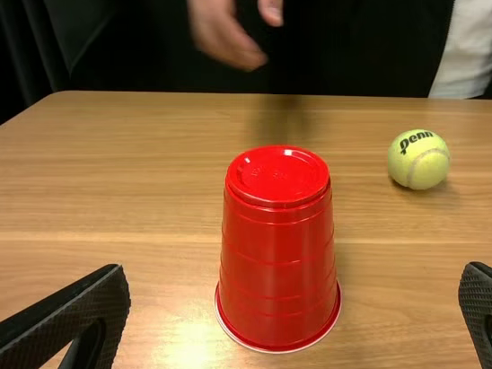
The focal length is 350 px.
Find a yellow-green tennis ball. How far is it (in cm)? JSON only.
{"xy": [417, 156], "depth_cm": 35.5}
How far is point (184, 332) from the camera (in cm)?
24.2
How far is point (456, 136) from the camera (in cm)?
49.7
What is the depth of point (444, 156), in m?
0.357
